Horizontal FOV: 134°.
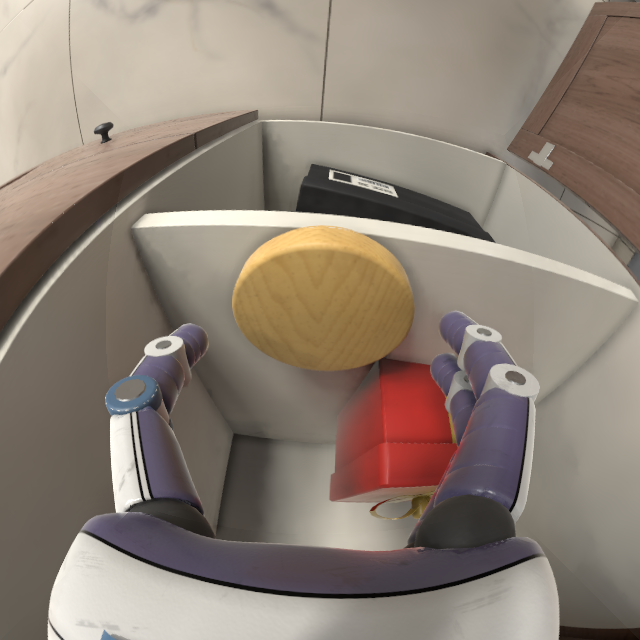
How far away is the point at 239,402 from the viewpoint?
0.30 m

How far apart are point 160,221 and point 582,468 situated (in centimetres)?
45.5

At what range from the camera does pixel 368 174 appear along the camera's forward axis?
0.42 metres

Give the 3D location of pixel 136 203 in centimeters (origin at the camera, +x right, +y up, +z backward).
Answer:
(-11.4, 7.2, -13.2)

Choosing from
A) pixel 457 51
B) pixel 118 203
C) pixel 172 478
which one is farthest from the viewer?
pixel 457 51

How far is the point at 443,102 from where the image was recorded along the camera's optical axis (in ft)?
1.18

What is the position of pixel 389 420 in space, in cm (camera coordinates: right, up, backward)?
(4.8, -6.9, -17.5)

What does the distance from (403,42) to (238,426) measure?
696 millimetres

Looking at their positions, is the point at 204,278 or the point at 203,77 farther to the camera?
the point at 203,77

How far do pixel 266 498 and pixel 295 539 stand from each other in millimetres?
75

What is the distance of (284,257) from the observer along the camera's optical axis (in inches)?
4.54

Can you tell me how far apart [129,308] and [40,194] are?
0.14 m

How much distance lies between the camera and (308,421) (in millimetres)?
324

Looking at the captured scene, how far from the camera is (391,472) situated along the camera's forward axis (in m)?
0.15

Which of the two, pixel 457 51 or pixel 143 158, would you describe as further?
pixel 457 51

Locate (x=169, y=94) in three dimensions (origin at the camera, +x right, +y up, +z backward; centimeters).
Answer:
(-30.3, 45.3, -35.6)

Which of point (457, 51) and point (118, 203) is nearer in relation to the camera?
point (118, 203)

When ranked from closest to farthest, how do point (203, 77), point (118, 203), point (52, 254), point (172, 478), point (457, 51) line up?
point (172, 478) → point (52, 254) → point (118, 203) → point (457, 51) → point (203, 77)

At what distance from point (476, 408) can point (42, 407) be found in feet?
0.55

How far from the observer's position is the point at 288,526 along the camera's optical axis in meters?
0.31

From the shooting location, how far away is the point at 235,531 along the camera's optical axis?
0.962ft

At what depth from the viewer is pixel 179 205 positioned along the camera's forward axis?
0.18 m

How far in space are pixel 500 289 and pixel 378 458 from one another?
0.13m
